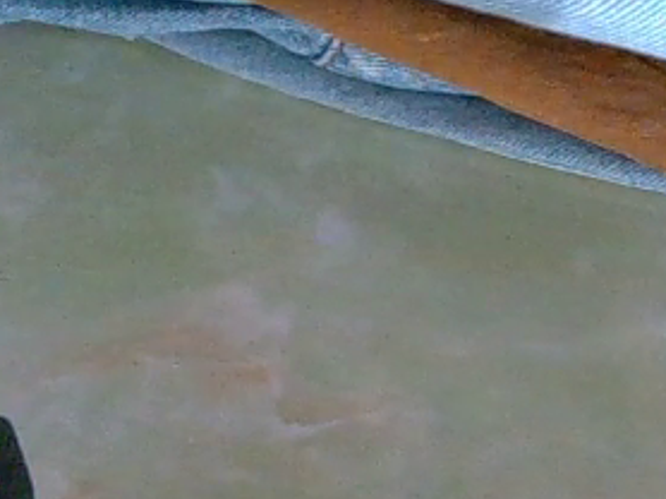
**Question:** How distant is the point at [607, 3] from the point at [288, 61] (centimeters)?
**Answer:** 9.9

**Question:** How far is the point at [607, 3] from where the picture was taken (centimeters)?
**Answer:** 15.9

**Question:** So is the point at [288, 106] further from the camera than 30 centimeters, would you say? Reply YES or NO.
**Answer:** NO

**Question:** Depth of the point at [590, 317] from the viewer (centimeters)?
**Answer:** 19.5

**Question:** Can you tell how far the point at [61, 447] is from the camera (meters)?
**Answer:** 0.195

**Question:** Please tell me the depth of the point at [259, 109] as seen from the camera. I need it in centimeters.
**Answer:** 24.3

